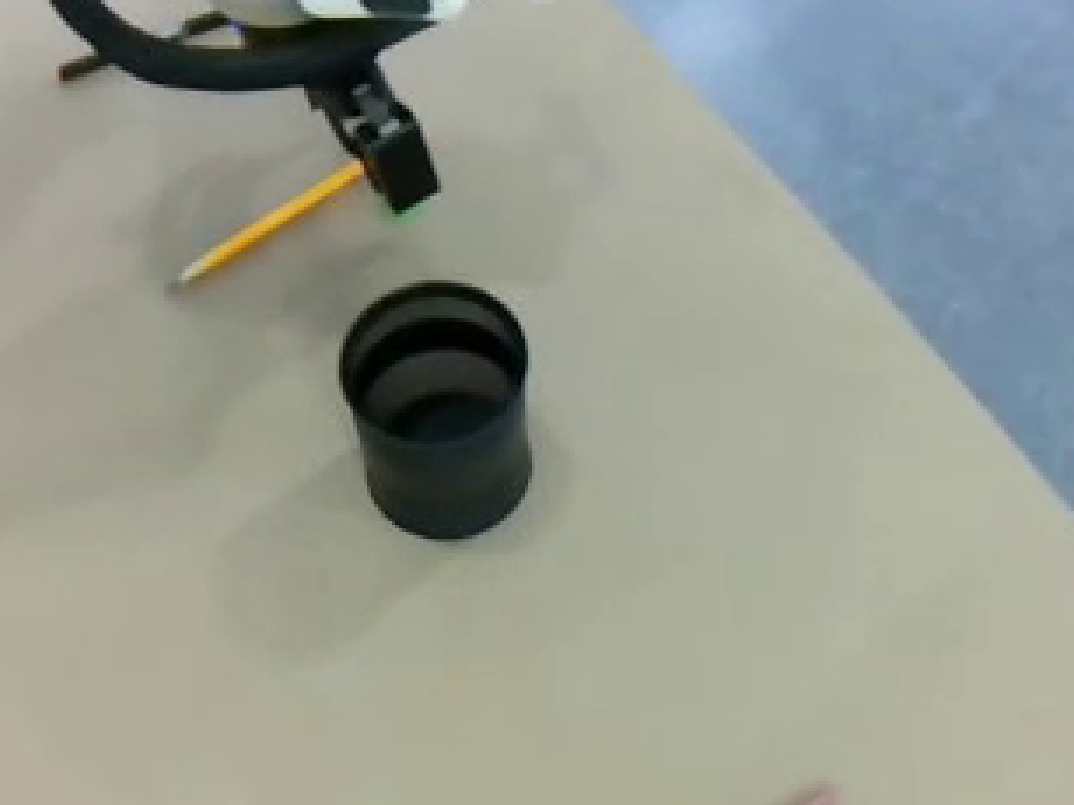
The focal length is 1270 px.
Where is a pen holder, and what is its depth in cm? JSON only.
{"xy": [435, 351], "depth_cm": 58.6}
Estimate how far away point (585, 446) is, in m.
0.631
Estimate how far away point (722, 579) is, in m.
0.600
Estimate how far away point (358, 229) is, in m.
0.687
